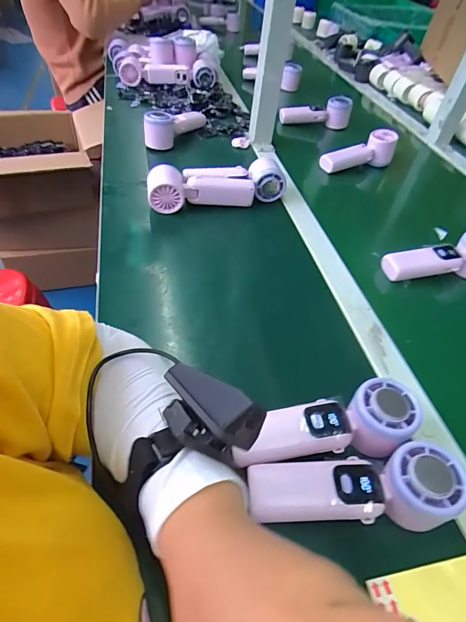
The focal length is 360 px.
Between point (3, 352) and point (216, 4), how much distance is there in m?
1.87

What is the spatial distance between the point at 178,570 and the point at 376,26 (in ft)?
5.99

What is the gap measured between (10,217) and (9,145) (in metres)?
0.28

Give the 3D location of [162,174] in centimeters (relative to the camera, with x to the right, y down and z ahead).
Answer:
(-11.2, -21.5, 57.5)

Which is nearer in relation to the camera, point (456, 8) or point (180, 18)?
point (456, 8)

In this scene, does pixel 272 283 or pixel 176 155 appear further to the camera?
pixel 176 155

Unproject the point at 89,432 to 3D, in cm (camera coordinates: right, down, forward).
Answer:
(-10.0, 8.5, 25.4)

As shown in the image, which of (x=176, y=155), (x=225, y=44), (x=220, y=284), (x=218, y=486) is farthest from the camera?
(x=225, y=44)

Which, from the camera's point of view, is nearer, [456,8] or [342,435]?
[342,435]

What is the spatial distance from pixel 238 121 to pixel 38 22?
936mm

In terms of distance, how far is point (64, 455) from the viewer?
0.24 m

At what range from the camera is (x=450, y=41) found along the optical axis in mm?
1017

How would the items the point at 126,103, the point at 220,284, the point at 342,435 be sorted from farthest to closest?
the point at 126,103
the point at 220,284
the point at 342,435

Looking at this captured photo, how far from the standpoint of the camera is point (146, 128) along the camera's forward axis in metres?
0.71

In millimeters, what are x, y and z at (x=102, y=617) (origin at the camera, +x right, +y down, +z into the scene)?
(-66, 156, 185)

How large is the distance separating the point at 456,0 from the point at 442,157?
48.7 centimetres

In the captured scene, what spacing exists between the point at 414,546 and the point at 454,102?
870mm

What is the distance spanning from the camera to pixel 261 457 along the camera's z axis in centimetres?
31.3

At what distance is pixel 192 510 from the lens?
18.6 centimetres

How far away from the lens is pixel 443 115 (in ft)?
2.69

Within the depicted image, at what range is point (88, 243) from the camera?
4.430 ft

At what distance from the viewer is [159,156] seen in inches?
29.17

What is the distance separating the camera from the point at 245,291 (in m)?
0.62
